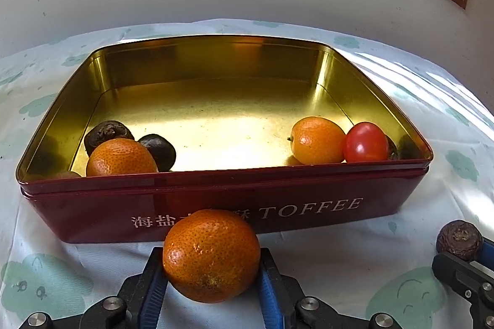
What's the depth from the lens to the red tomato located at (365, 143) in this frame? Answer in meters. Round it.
0.12 m

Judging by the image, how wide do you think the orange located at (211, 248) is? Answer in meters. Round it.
0.04 m

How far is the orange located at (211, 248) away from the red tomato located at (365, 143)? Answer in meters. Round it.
0.10 m

